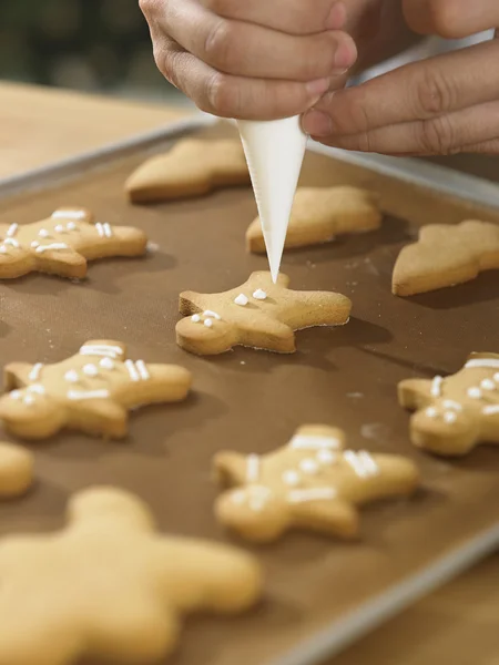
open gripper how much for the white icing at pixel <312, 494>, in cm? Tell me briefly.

Width-wise, the white icing at pixel <312, 494> comes in at 0.5cm.

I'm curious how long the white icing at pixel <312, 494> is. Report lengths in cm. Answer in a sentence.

A ruler laid along the white icing at pixel <312, 494> would read about 1.9cm.

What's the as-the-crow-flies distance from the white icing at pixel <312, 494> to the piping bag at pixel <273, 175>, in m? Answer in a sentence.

The piping bag at pixel <273, 175> lies at a distance from the white icing at pixel <312, 494> of about 0.172m.

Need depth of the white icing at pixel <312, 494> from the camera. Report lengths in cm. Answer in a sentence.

The white icing at pixel <312, 494> is at a depth of 61.1cm.

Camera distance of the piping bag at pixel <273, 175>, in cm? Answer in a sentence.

The piping bag at pixel <273, 175> appears at a camera distance of 71.5cm.

